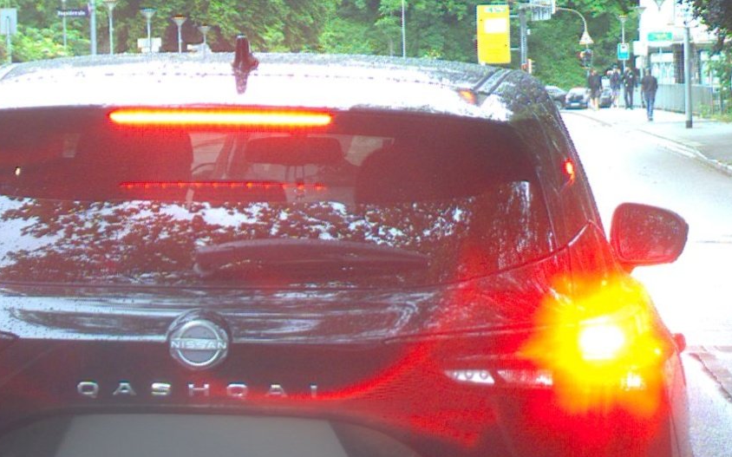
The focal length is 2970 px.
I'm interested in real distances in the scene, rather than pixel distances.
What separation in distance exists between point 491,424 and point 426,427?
0.39 ft

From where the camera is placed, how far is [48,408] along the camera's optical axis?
5157mm

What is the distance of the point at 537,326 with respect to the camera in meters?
5.18

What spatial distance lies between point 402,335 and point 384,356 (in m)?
0.05

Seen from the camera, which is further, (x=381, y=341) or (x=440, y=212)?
(x=440, y=212)

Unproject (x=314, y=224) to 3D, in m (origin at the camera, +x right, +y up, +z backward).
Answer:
(-0.09, 0.01, -5.08)

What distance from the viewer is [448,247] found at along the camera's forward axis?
5.14 meters

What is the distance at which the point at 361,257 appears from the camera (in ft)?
16.8

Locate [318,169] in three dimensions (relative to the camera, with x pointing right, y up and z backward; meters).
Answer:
(-0.08, 0.10, -5.15)

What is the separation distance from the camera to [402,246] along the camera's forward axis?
5104 mm

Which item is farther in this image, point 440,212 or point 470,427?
point 440,212

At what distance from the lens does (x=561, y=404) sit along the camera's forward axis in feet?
16.8

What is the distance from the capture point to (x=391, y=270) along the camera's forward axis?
5.25 m

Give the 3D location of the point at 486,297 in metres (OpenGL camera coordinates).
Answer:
(0.22, -0.12, -5.28)

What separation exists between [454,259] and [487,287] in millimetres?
118

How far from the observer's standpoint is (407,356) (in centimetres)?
514

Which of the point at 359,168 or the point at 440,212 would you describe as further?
the point at 440,212

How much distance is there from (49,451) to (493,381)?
0.78 meters

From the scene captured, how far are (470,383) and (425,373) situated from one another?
0.26 feet

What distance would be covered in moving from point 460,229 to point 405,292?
0.68ft

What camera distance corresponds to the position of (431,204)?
5.23 m
